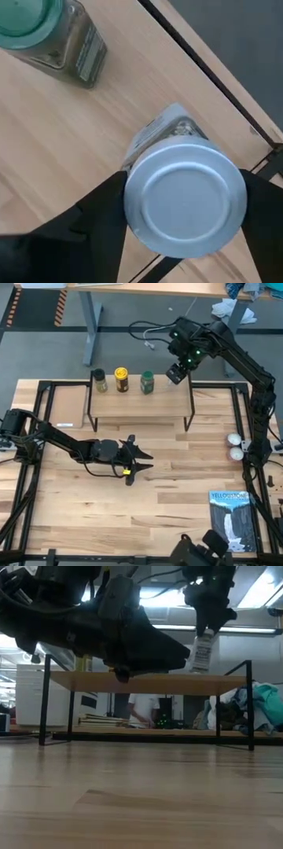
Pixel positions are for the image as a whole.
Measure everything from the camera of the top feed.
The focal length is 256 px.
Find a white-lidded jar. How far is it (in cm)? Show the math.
Pixel: (183, 199)
Opposite edges: (133, 232), (222, 153)
Size in pixels = sqrt((222 - 133)^2 + (232 - 153)^2) = 119 px
Physical size: about 4.2 cm
Distance from the camera = focal length * physical size / size in pixels = 256 * 4.2 / 119 = 9.0 cm
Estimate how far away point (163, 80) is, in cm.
22.7
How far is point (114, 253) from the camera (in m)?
0.081
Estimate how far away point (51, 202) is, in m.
0.228
